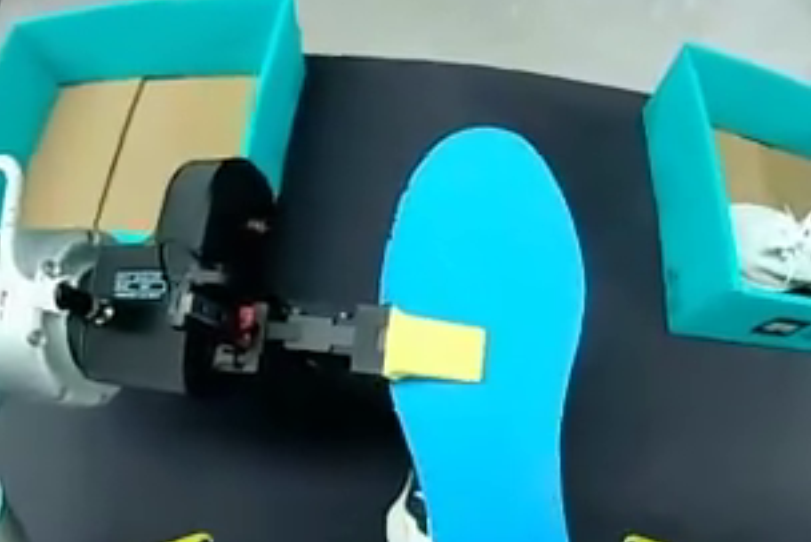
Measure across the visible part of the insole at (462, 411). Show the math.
True span ≈ 6.7 cm
Endpoints: (398, 411), (561, 411)
Apparent span = 561 - 398 = 163 px
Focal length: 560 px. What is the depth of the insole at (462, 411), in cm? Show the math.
Distance = focal length · true span / apparent span = 560 · 6.7 / 163 = 23.0 cm
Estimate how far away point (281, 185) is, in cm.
57.7
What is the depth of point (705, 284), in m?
0.482
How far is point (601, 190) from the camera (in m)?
0.600
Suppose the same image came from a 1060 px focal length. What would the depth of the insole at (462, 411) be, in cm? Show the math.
Distance = focal length · true span / apparent span = 1060 · 6.7 / 163 = 43.6 cm
